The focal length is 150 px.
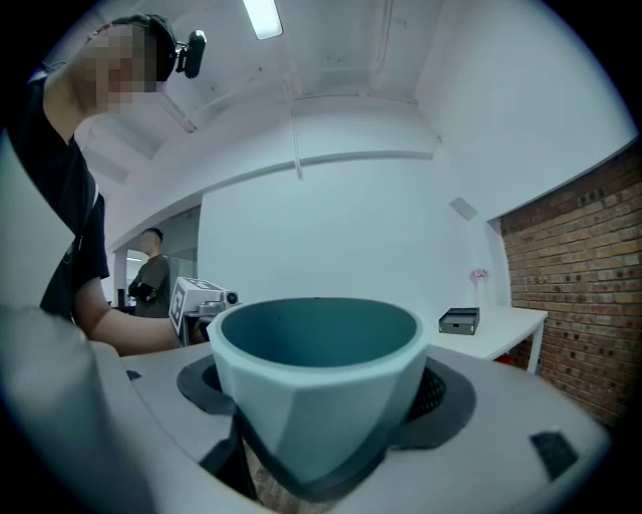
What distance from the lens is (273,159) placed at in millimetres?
1091

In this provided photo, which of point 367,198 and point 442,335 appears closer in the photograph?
point 442,335

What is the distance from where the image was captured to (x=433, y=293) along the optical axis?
918 millimetres

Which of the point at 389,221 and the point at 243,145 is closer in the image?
the point at 389,221

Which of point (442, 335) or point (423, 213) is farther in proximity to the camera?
point (423, 213)

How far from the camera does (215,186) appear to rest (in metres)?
1.141

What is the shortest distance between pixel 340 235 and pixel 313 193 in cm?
38.3

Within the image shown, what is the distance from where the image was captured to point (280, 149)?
1.097 meters

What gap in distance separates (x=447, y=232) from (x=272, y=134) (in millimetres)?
1715

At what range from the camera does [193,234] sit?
77.96 inches

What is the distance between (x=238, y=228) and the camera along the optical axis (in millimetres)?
1096

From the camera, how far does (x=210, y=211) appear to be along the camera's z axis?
1.146 meters

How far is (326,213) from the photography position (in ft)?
3.428

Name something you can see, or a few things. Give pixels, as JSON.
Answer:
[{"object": "cup", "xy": [316, 371]}]

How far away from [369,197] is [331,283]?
26.67 inches

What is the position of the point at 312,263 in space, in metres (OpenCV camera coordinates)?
(-0.060, 0.026, 1.015)

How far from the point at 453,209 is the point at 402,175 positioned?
0.505 metres

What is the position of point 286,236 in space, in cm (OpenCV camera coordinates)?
(-24.9, -16.5, 105.2)
